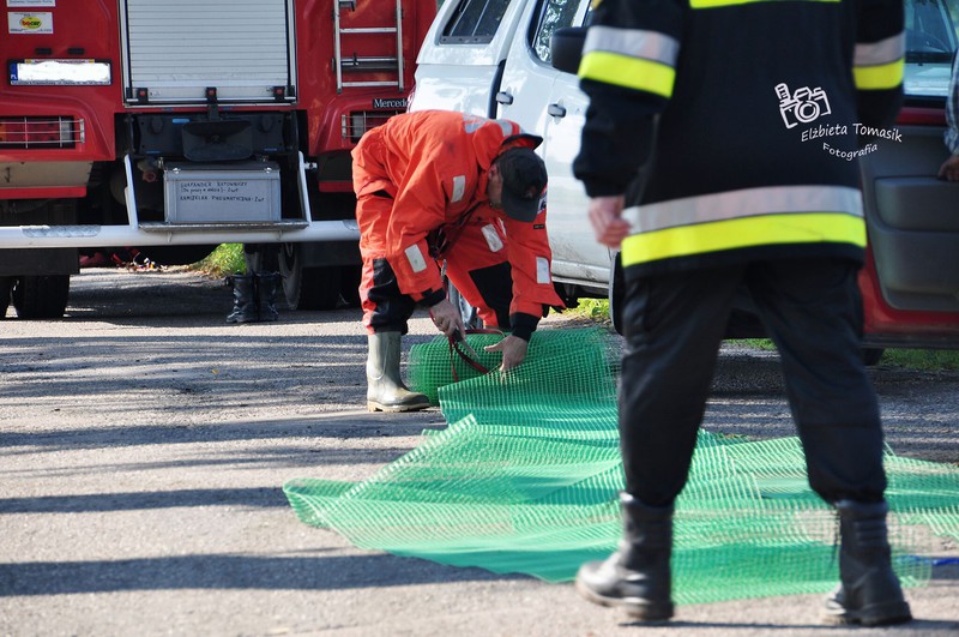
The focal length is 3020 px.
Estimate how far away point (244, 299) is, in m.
20.418
